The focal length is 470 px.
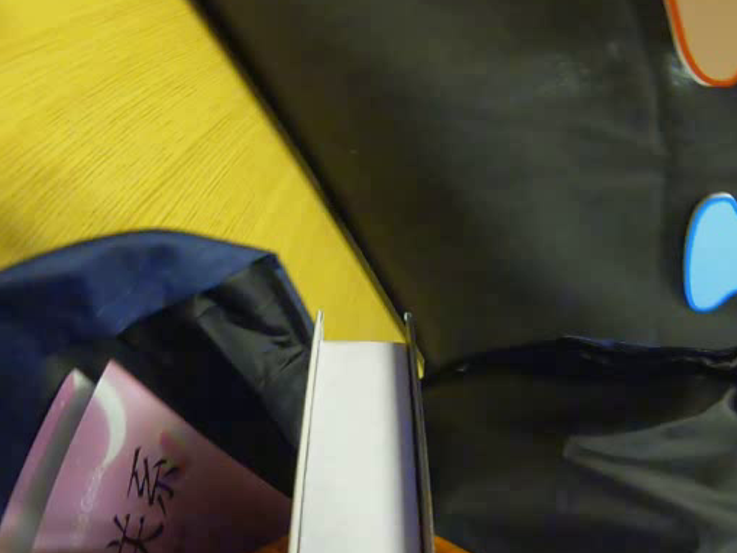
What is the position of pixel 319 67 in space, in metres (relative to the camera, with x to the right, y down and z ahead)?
(-0.033, -0.168, 0.293)

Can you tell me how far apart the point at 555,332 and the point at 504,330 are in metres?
0.057

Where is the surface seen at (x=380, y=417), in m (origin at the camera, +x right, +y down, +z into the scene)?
(0.004, 0.050, 0.140)

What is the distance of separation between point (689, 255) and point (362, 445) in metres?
0.374

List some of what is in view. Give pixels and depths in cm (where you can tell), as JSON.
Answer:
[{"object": "black cloth wall", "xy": [487, 80], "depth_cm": 27.3}, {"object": "pink book", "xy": [125, 529]}, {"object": "thick book", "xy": [359, 543], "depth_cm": 9.9}]

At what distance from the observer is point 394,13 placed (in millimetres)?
249

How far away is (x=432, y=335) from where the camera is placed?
0.548 meters

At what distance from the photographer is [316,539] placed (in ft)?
0.329

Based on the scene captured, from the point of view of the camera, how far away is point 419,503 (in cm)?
11.1

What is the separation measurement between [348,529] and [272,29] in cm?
32.4

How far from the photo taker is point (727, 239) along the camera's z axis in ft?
1.051

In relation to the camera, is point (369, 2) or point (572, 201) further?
point (572, 201)

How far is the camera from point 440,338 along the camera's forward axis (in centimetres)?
54.3

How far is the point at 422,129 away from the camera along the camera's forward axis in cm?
32.1

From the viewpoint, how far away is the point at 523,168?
32.5 cm

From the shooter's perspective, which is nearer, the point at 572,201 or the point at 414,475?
the point at 414,475

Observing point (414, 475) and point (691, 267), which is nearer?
point (414, 475)

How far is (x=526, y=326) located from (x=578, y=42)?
33.9 cm
